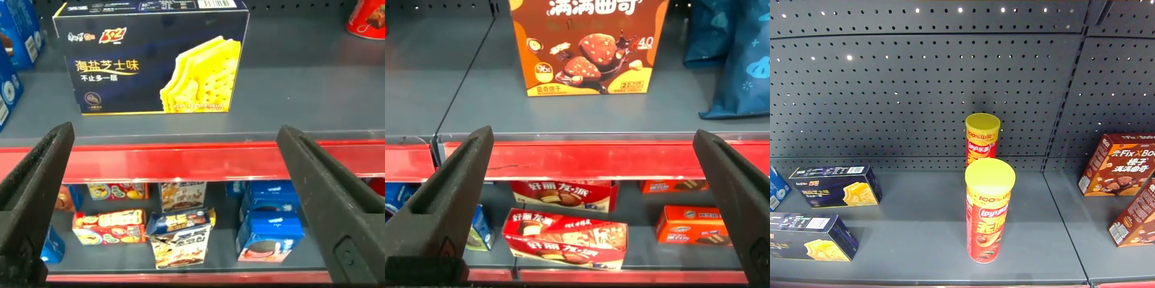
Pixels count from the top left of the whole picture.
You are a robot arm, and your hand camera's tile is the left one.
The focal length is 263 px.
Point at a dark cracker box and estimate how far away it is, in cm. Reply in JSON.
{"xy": [159, 59], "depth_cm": 23.5}
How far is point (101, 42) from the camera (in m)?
0.227
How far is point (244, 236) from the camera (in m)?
0.511
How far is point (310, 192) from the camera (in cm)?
9.6
